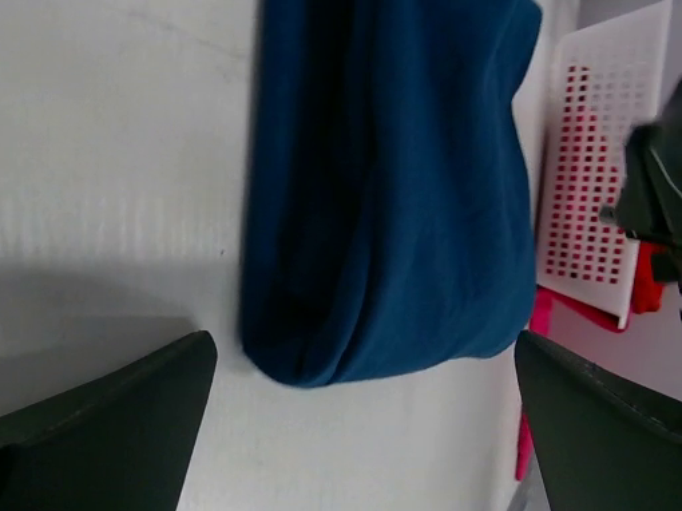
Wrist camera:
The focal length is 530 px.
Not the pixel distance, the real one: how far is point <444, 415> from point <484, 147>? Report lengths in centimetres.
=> 23.7
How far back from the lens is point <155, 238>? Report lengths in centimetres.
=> 13.5
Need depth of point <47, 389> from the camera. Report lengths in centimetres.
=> 11.4
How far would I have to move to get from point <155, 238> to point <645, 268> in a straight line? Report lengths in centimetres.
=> 64.6
